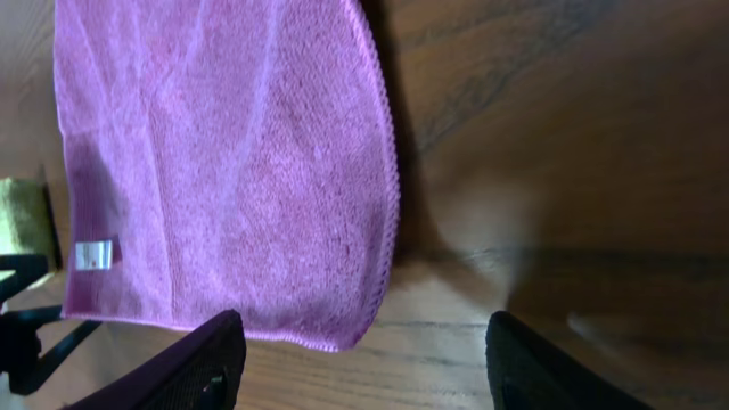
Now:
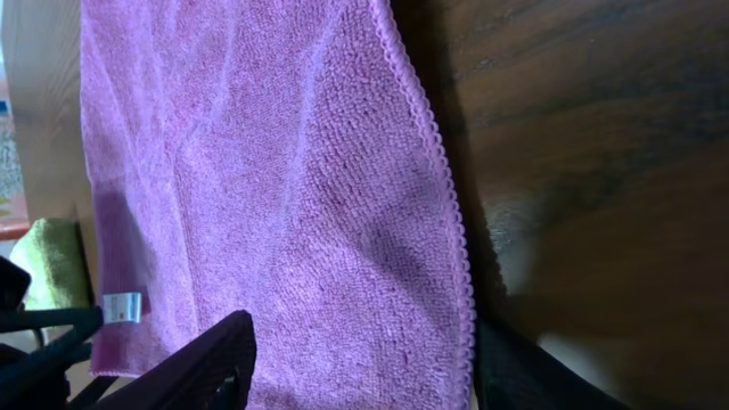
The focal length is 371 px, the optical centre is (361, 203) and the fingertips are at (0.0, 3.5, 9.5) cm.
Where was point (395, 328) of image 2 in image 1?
[340, 226]
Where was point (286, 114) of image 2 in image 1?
[254, 50]
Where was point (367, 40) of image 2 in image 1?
out of view
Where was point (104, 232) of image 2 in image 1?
[76, 184]
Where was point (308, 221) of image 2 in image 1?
[269, 136]
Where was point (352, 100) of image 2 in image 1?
[307, 23]
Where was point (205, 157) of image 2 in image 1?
[179, 99]
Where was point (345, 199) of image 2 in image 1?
[301, 115]
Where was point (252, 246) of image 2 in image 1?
[221, 176]
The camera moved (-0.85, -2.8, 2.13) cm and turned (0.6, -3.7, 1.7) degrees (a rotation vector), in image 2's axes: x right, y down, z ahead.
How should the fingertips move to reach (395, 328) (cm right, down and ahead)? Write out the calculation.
In image 1: (340, 226)
Lens distortion: small
Corrected for the turn = (340, 226) rotated by (-0.6, 3.7, -1.7) degrees = (365, 230)
Shift in y = 230 - 328 = -98 px
Pixels from centre = 230 - 203 = 27 px
Depth = (focal length · move down - pixels from centre · move ahead) / shift = (371 · (-2.8) - 27 · 2.13) / (-98) = (-1038.8 - 57.51) / (-98) = -1096.31 / (-98) = 11.2 cm
Right of the camera = (x - centre x) · depth / focal length = (395 - 361) · 11.2 / 371 = 1.0 cm
Down from the camera = (y - centre y) · depth / focal length = (328 - 203) · 11.2 / 371 = 3.8 cm
Offset = (right, down, depth) - fingertips = (1.0, 3.8, 11.2) - (0.0, 3.5, 9.5) = (1.0, 0.3, 1.7) cm
Would the fingertips close on that exact spot? maybe
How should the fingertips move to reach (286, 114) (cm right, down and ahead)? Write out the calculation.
In image 1: (254, 50)
Lens distortion: small
Corrected for the turn = (254, 50) rotated by (-0.6, 3.7, -1.7) degrees = (276, 60)
Shift in y = 60 - 114 = -54 px
Pixels from centre = 60 - 203 = -143 px
Depth = (focal length · move down - pixels from centre · move ahead) / shift = (371 · (-2.8) - (-143) · 2.13) / (-54) = (-1038.8 - (-304.59)) / (-54) = -734.21 / (-54) = 13.6 cm
Right of the camera = (x - centre x) · depth / focal length = (286 - 361) · 13.6 / 371 = -2.7 cm
Down from the camera = (y - centre y) · depth / focal length = (114 - 203) · 13.6 / 371 = -3.3 cm
Offset = (right, down, depth) - fingertips = (-2.7, -3.3, 13.6) - (0.0, 3.5, 9.5) = (-2.7, -6.8, 4.1) cm
Would the fingertips close on that exact spot? no
